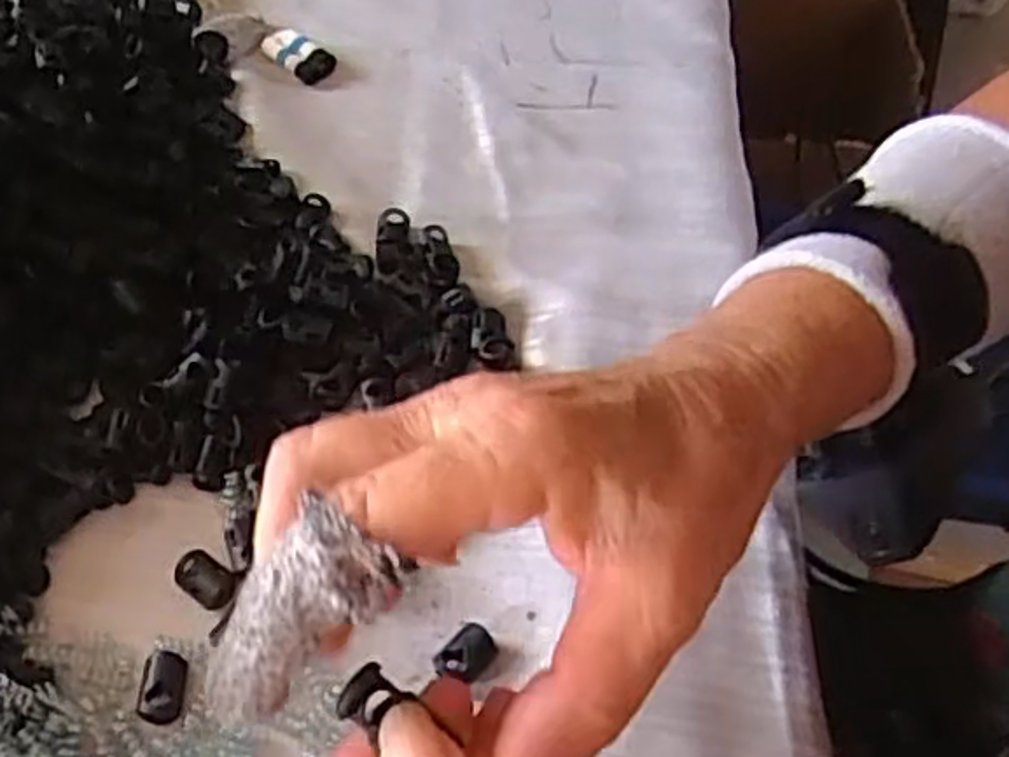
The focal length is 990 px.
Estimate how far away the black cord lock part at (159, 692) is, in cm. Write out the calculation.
Edge pixels: (170, 648), (156, 726)
Physical size ≈ 2.5 cm
Size in the image = √((170 − 156)² + (726 − 648)²) = 79 px
Distance = focal length × physical size ÷ size in the image = 990 × 2.5 ÷ 79 = 31.3 cm
